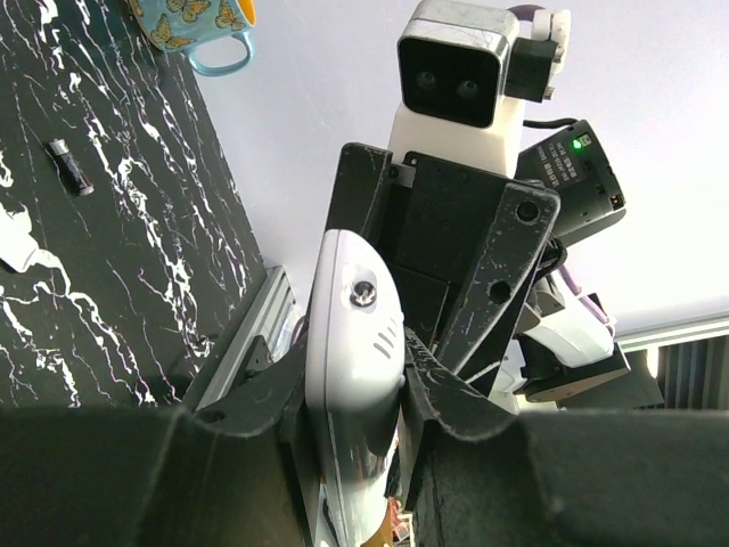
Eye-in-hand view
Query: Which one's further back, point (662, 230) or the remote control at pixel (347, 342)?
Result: Point (662, 230)
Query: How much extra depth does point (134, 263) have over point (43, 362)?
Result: 0.112 metres
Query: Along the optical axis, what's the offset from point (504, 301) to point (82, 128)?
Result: 0.191 metres
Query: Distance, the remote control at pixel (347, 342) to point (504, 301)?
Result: 0.103 metres
